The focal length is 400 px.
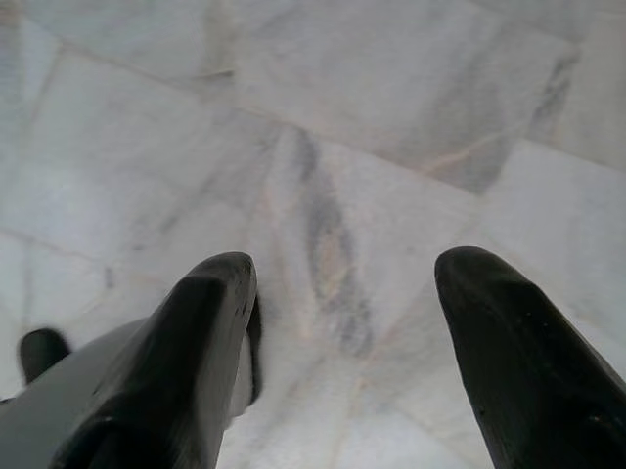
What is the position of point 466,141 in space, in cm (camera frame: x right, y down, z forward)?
(26.3, -15.3, 67.0)

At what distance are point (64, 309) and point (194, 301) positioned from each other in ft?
2.19

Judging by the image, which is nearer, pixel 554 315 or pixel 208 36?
pixel 554 315

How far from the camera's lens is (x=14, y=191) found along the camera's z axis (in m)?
0.62

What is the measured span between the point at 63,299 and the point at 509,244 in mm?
734

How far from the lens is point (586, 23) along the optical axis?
77.8 centimetres

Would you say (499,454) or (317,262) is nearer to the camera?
(499,454)

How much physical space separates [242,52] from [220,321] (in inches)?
26.32

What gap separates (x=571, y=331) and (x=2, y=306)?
0.77m

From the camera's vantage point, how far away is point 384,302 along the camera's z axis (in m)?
0.64

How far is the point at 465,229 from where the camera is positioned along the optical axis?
2.163ft

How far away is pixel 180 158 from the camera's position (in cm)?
63.8

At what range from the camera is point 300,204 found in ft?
2.12

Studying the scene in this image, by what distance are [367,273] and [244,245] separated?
206 millimetres

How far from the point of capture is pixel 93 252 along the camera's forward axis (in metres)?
0.62

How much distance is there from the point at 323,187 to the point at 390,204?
11.6 centimetres

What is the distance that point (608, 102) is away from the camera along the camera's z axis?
2.431 ft

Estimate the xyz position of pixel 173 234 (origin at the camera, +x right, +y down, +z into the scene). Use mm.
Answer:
(-224, 7, 631)

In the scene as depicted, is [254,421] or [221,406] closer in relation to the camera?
[221,406]

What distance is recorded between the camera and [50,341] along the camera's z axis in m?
0.60

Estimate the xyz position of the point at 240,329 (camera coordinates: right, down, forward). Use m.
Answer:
(-0.016, 0.022, 0.088)
